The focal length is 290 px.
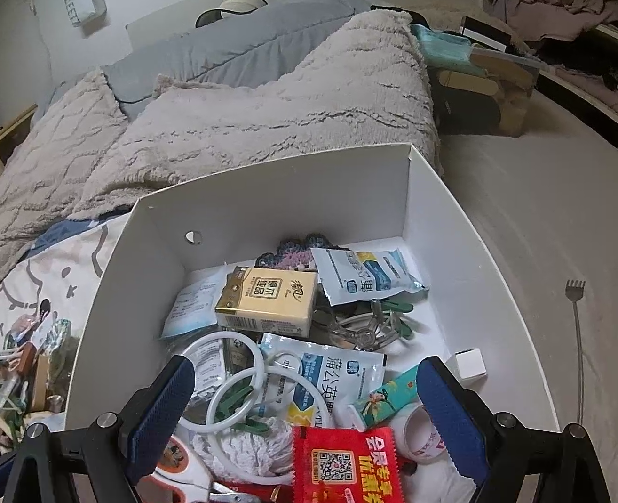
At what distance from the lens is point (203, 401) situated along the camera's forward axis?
7.16 inches

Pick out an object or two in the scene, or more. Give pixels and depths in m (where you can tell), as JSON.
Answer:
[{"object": "white box", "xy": [285, 190], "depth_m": 0.260}, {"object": "beige blanket", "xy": [233, 109], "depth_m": 0.430}, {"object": "fork-like back scratcher", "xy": [578, 346]}]

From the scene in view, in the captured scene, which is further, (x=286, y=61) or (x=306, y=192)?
(x=286, y=61)

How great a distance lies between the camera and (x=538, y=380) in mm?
95

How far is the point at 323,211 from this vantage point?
0.281 meters

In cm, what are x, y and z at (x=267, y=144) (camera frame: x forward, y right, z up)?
(32.4, -4.8, 12.6)

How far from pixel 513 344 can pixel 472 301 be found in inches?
1.99

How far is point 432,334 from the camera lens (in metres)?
0.231

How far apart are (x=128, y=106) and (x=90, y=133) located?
0.138 m

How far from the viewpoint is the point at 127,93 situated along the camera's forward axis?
0.602 m

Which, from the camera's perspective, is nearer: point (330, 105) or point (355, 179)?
point (355, 179)

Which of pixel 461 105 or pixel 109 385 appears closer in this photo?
pixel 109 385

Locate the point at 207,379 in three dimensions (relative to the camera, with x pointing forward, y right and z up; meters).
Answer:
(0.198, -0.078, -0.097)

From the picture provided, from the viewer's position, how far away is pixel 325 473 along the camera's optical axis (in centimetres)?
12.9

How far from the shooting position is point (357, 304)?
0.235 m

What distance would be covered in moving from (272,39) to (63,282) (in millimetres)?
689

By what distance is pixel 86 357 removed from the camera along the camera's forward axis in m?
0.141

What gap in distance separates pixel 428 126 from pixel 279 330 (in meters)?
0.258
